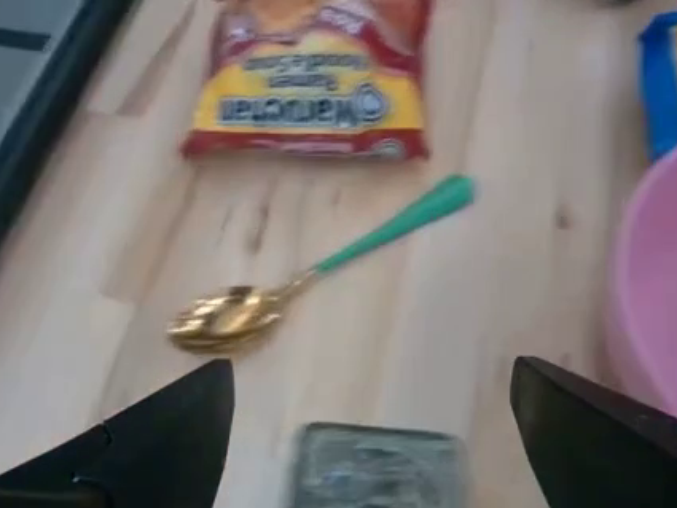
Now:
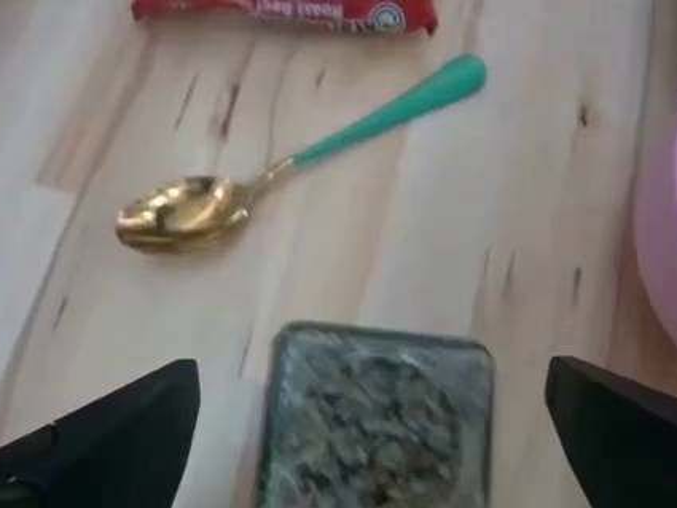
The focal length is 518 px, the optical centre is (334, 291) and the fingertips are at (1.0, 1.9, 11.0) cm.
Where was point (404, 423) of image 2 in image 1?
[399, 499]
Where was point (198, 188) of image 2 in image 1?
[236, 297]
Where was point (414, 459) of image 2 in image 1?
out of view
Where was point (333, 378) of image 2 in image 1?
[345, 465]
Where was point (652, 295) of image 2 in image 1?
[620, 382]
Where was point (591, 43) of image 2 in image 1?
[566, 157]
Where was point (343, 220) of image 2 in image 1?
[360, 319]
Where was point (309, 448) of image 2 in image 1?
out of view
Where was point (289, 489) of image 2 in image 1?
out of view
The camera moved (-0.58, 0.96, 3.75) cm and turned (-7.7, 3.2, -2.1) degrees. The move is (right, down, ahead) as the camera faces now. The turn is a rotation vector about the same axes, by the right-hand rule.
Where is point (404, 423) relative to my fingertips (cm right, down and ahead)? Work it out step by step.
Same point in image 1: (399, 499)
Lens distortion: small
Without the rotation = (399, 499) rotated by (7.7, -3.2, 2.1) degrees = (362, 423)
Parallax in x = 362 - 404 = -42 px
Pixels from centre = 362 - 334 = 28 px
Depth = (focal length · move right - pixels from centre · move ahead) / parallax = (518 · (-0.58) - 28 · 3.75) / (-42) = (-300.44 - 105) / (-42) = -405.44 / (-42) = 9.7 cm
Right of the camera = (x - centre x) · depth / focal length = (404 - 334) · 9.7 / 518 = 1.3 cm
Down from the camera = (y - centre y) · depth / focal length = (423 - 291) · 9.7 / 518 = 2.5 cm
Offset = (right, down, depth) - fingertips = (1.3, 2.5, 9.7) - (1.0, 1.9, 11.0) = (0.3, 0.6, -1.3) cm
Would closing now pinch that exact spot? yes
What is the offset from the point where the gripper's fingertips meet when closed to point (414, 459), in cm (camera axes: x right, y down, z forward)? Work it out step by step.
Same point in image 1: out of view, so can't triangulate
Depth ≈ 9.4 cm
Right of the camera = (x - centre x) · depth / focal length = (414 - 334) · 9.4 / 518 = 1.5 cm
Down from the camera = (y - centre y) · depth / focal length = (459 - 291) · 9.4 / 518 = 3.0 cm
Offset = (right, down, depth) - fingertips = (1.5, 3.0, 9.4) - (1.0, 1.9, 11.0) = (0.5, 1.1, -1.6) cm
Would closing now pinch that exact spot? yes
